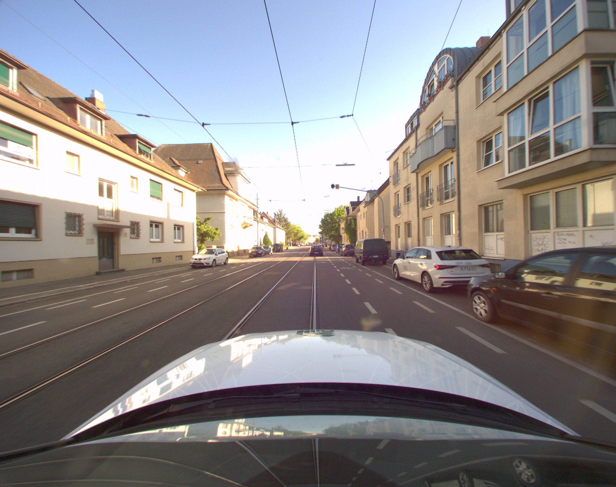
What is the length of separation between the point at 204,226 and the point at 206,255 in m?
10.1

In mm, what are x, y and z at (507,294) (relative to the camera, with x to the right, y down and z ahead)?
(3388, 895, 4004)

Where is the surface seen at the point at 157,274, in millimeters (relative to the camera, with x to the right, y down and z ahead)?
(-8847, 1790, 13157)

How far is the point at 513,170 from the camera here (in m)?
7.50

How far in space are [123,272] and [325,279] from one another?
38.3 feet

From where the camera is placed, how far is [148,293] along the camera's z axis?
7713 millimetres

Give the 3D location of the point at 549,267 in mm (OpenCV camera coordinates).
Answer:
(3413, 361, 3314)

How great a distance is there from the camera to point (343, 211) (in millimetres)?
65791

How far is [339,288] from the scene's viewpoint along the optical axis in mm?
8058

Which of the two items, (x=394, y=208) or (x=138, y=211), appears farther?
(x=394, y=208)

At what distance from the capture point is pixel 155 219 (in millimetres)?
16386

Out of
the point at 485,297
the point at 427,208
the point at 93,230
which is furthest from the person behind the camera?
the point at 427,208

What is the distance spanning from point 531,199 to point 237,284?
10853 millimetres

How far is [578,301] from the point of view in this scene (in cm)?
288

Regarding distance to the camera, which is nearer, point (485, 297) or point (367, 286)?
point (485, 297)

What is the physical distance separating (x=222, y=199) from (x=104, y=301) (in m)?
24.3

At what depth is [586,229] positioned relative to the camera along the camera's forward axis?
607 centimetres

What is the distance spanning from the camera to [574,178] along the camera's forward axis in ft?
20.3

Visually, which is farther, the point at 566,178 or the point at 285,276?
the point at 285,276

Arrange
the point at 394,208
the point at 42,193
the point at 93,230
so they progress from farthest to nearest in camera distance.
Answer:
the point at 394,208 → the point at 93,230 → the point at 42,193

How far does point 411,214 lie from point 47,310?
18.0m

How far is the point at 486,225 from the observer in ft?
31.7

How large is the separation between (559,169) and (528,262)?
14.0ft
